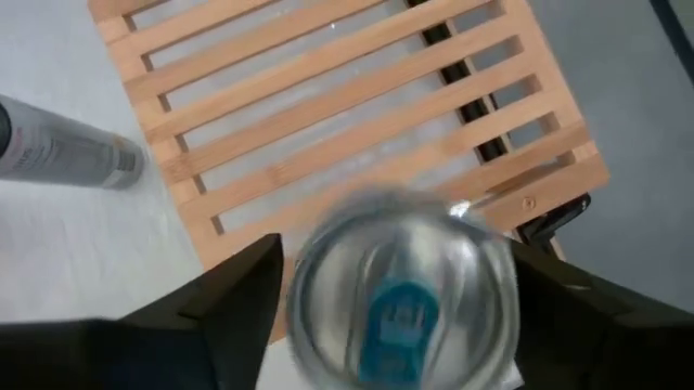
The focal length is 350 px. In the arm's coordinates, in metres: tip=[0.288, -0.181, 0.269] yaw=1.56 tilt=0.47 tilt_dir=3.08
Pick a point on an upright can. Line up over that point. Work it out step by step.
Upright can: at (401, 287)
Going straight down, the gripper lands at: (380, 253)
Offset right in the picture ~ 0.001 m
Offset up in the picture ~ -0.006 m
Picture right, in the arm's axes = (cos(yaw), sin(yaw)) = (cos(1.56), sin(1.56)) = (0.011, 1.000)
Picture up, in the arm's axes = (-sin(yaw), cos(yaw)) = (-1.000, 0.011)
Move = offset right * picture right + offset up * picture up = 0.001 * (0.011, 1.000) + (-0.006) * (-1.000, 0.011) = (0.006, 0.001) m
Goal = tip + move = (0.288, -0.181) + (0.006, 0.001) = (0.294, -0.180) m
Distance to move = sqrt(0.006**2 + 0.001**2) = 0.006 m
Lined up before the move (within 0.02 m)? 0.006 < 0.02, so yes
